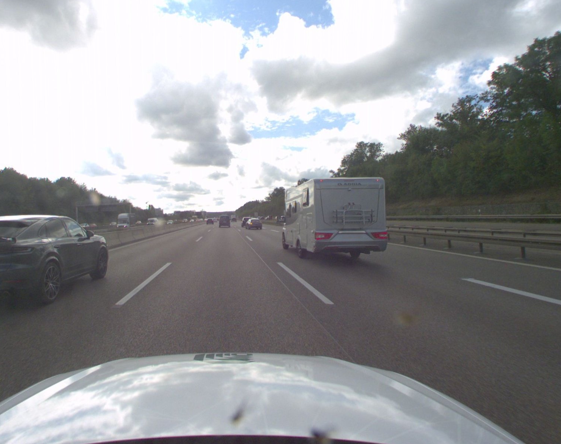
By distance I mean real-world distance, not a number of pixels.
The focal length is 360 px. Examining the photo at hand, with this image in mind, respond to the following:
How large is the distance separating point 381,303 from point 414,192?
58505 mm

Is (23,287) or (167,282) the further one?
(167,282)

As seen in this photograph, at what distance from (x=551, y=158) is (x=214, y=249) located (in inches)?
1369

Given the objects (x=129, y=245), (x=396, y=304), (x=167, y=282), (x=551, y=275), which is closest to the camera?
(x=396, y=304)

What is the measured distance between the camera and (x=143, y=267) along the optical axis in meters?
10.8

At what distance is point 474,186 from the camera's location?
146 feet

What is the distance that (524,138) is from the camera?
41.3 metres

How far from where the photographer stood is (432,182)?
56534 mm

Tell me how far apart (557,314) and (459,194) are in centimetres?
4809

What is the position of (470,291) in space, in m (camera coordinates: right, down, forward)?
(3.57, 1.34, 7.84)

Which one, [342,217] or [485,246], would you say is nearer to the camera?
[342,217]

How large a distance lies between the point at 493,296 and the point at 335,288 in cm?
275

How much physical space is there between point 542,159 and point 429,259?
33.4 meters

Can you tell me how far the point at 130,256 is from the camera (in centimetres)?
1412

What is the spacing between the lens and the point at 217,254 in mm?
14831

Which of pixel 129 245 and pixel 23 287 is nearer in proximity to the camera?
pixel 23 287

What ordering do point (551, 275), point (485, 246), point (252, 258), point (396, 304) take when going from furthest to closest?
point (485, 246) > point (252, 258) > point (551, 275) > point (396, 304)

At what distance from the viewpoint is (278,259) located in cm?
1294

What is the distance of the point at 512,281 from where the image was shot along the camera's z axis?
354 inches

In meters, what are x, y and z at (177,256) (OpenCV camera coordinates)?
(-4.19, 1.38, 13.84)

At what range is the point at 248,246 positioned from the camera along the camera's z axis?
19255mm

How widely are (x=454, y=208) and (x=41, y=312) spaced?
48.9 m

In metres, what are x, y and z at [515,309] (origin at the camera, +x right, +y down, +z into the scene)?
(3.59, 1.35, 6.48)
